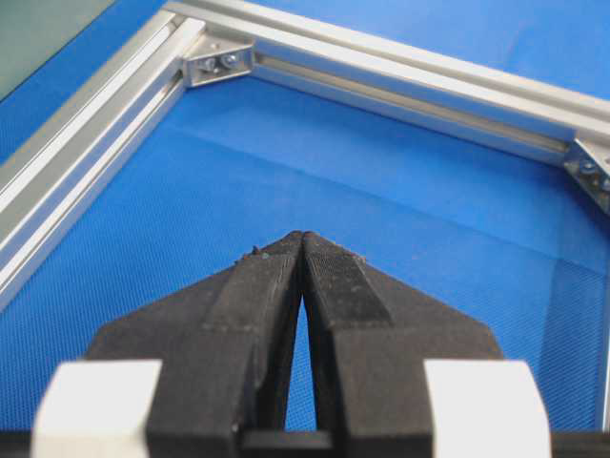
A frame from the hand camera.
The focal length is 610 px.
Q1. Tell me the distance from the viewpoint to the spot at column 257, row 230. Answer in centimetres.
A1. Maybe 26.6 cm.

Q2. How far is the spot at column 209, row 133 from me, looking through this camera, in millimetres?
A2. About 304 mm.

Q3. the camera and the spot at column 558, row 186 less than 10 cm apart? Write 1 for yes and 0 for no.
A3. 0

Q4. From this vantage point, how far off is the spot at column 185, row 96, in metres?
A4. About 0.321 m.

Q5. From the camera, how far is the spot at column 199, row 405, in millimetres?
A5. I'd say 63 mm.

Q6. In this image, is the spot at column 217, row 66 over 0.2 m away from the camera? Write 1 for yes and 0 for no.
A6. 1

